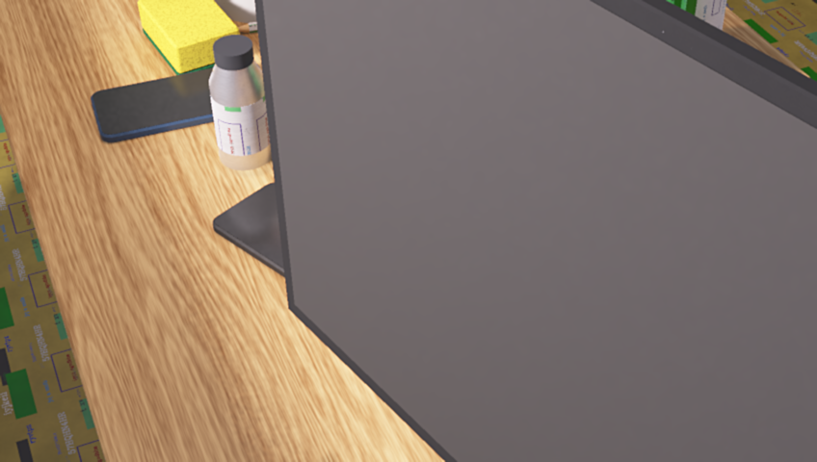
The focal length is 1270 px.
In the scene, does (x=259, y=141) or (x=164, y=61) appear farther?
(x=164, y=61)

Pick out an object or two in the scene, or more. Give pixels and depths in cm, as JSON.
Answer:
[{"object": "phone", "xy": [153, 106], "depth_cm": 106.0}]

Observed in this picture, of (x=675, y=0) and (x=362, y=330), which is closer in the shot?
(x=362, y=330)

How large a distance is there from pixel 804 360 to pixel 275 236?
571mm

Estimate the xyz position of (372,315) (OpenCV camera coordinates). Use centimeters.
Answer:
(-1.9, 4.4, 66.5)

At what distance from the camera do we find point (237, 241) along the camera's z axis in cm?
93.1

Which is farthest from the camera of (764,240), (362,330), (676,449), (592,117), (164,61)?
(164,61)

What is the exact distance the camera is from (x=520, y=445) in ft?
1.95

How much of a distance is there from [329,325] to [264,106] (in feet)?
1.02

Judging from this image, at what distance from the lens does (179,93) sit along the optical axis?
42.27 inches

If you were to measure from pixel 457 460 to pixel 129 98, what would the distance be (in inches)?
21.26

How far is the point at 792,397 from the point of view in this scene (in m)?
0.42

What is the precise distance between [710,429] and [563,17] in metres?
0.16

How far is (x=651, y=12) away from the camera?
399mm

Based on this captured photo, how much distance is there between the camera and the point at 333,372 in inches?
33.07

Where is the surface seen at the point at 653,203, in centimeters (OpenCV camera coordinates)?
(8.5, -0.9, 43.8)

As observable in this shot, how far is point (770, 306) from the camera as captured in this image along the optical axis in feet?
1.35

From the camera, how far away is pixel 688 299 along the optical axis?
44.5 cm
